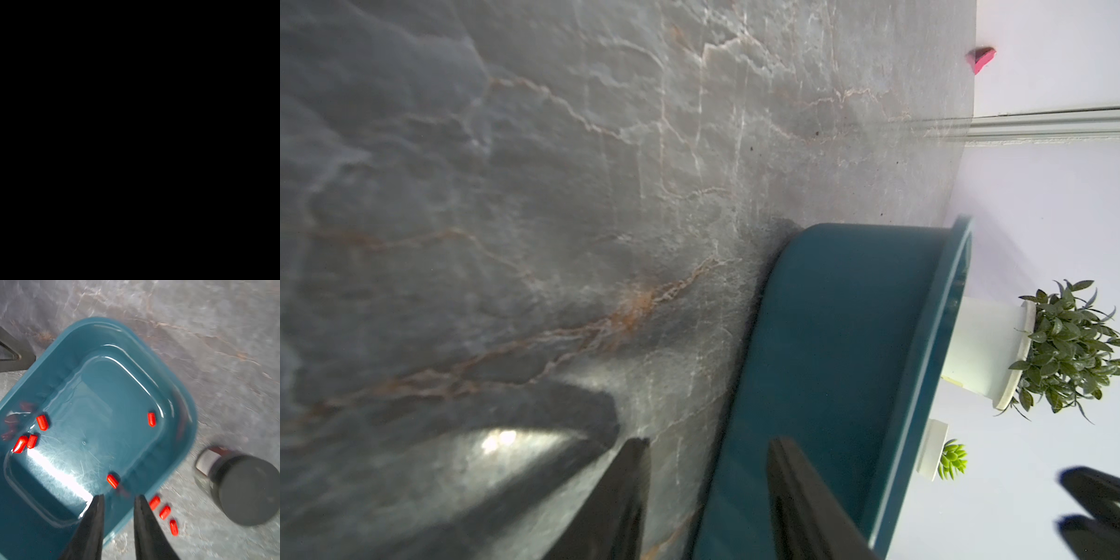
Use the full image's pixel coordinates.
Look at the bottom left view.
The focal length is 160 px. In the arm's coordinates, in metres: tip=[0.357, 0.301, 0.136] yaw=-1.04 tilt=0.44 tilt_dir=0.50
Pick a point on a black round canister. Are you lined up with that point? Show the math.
Black round canister: at (249, 488)
Going straight down, the gripper lands at: (117, 453)
Error right in the picture ≈ 0.135 m
Error up in the picture ≈ -0.020 m
Picture right, in the arm's axes = (cos(yaw), sin(yaw)) = (cos(-1.04), sin(-1.04)) = (0.506, -0.862)
Picture up, in the arm's axes = (-sin(yaw), cos(yaw)) = (0.862, 0.506)
Move = error right × picture right + error up × picture up = 0.135 × (0.506, -0.862) + (-0.020) × (0.862, 0.506) = (0.051, -0.126) m
Target = tip + move = (0.357, 0.301) + (0.051, -0.126) = (0.408, 0.175) m
Length of the move = √(0.051² + (-0.126)²) = 0.136 m
Lined up (within 0.02 m)? 0.136 ≥ 0.02, so no
